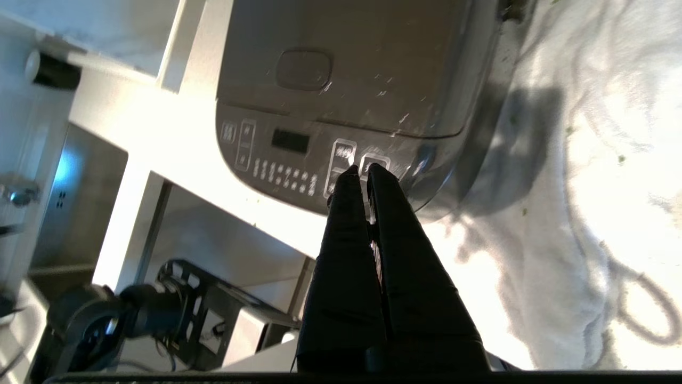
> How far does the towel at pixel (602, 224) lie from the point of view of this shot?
Around 11.9 in.
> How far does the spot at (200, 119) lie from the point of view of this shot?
Around 25.1 in.
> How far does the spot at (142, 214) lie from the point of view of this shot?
Around 30.6 in.
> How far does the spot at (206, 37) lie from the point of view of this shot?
Around 25.3 in.
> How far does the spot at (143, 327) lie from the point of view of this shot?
Around 21.3 in.
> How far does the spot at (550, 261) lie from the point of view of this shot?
Around 12.8 in.
